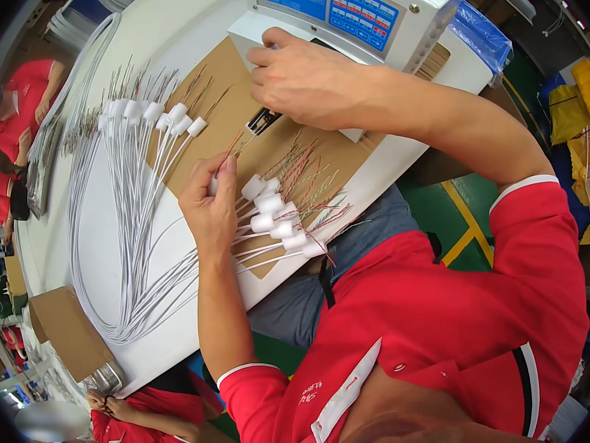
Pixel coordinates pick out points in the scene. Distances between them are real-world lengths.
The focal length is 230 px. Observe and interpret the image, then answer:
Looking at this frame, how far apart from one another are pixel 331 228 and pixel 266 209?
0.104 m

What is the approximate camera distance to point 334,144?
0.330m

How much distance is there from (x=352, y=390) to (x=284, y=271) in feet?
0.680

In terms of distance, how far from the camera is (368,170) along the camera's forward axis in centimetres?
32.9

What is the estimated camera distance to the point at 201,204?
24.5cm

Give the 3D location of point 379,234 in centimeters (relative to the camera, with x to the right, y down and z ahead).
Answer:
(17.7, 2.8, 45.5)

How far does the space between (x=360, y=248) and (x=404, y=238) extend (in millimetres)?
100

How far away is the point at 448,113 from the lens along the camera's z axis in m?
0.142

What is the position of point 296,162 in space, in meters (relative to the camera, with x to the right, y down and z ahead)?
(0.002, -0.088, 0.333)

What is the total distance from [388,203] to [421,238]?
0.121 metres

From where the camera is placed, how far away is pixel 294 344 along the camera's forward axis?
51.6 cm

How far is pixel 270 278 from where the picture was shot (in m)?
0.351

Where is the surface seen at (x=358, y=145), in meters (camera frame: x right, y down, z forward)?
(0.098, -0.117, 0.327)

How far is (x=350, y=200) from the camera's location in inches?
13.14

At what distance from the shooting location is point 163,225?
37.3 centimetres

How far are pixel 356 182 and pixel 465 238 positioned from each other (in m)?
1.055

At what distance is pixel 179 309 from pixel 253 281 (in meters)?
0.177

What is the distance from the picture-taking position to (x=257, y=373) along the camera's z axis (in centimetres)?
29.8
